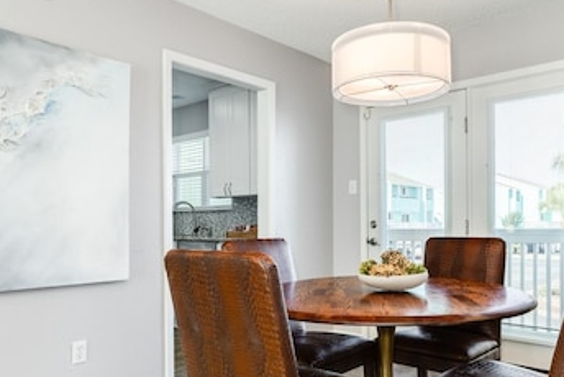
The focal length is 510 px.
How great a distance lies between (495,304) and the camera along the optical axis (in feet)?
5.49

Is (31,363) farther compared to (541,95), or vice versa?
(541,95)

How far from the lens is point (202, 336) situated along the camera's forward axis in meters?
1.46

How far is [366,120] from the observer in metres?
4.24

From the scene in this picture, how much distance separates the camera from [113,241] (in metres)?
2.80

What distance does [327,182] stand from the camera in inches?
169

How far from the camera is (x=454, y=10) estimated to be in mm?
3333

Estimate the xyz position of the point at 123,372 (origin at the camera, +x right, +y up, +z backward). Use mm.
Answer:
(-882, -1043, -2873)

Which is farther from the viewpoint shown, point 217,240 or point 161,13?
point 217,240

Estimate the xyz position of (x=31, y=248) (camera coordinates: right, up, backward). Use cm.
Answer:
(-117, -29, -249)

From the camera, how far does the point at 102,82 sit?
9.15 feet

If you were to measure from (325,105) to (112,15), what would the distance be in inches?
75.2

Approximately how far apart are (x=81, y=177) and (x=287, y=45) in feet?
6.47

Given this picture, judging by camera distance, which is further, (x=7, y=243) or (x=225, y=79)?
(x=225, y=79)

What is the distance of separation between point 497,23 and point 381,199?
5.03 ft

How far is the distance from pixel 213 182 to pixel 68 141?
2340 millimetres

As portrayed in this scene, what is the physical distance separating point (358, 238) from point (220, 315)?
293 centimetres

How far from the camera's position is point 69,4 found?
2.78 m

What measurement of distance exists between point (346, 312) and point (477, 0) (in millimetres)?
2478

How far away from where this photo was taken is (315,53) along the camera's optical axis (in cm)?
414

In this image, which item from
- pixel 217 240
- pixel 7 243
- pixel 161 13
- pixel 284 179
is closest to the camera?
pixel 7 243

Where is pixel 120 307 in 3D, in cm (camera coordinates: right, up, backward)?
(-89, -67, -288)

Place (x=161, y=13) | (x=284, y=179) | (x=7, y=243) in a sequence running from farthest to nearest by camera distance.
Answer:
(x=284, y=179) → (x=161, y=13) → (x=7, y=243)
